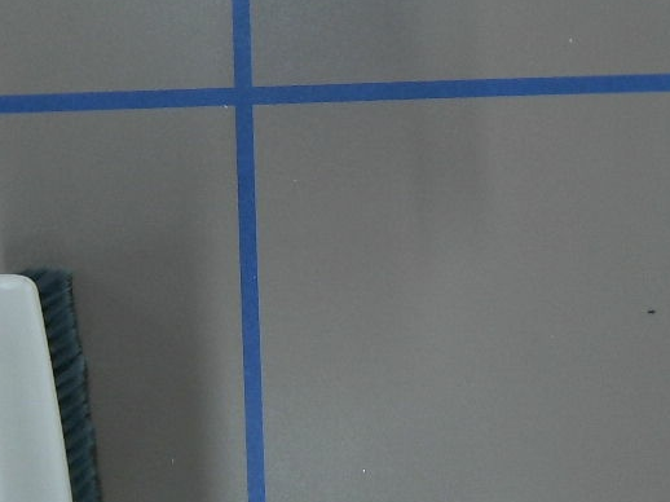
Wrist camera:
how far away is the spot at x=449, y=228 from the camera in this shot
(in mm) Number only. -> 343
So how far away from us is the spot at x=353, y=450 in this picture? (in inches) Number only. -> 13.4
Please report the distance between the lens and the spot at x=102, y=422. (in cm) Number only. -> 33.5
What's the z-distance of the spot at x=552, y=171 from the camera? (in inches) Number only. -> 13.6
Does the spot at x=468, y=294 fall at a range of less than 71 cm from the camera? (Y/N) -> Y
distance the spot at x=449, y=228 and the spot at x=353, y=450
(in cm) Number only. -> 13.8
